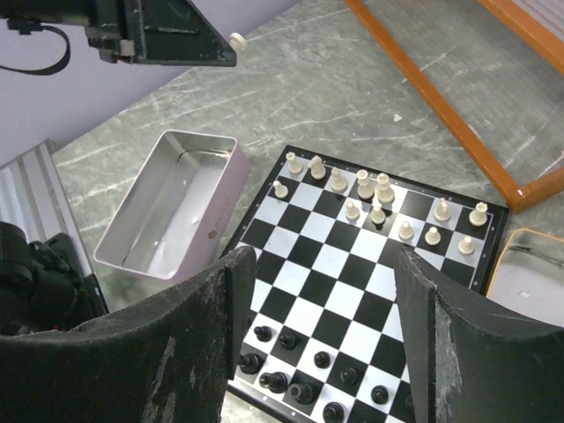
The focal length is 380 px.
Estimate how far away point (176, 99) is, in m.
0.61
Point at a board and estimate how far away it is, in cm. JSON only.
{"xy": [322, 300], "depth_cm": 39.6}
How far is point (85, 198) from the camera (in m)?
0.54
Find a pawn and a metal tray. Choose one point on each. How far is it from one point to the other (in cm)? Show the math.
Pawn: at (281, 189), depth ≈ 46.0 cm
Metal tray: at (165, 231), depth ≈ 48.9 cm
Gap in the image plane ≈ 16.3 cm
Depth gap = 48.9 - 46.0 = 2.9 cm
Straight-line distance = √(gap in the image plane² + depth gap²) = √(16.3² + 2.9²) = 16.6 cm
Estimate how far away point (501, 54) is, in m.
0.54
